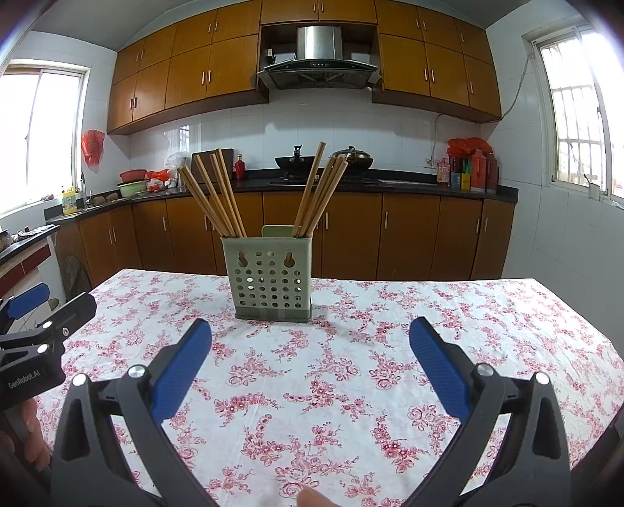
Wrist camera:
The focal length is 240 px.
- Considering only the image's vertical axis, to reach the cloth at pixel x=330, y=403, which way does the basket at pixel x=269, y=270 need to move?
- Down.
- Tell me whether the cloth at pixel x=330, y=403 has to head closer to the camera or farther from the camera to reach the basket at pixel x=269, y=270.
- Farther.
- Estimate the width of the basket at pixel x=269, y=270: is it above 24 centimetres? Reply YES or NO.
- NO.
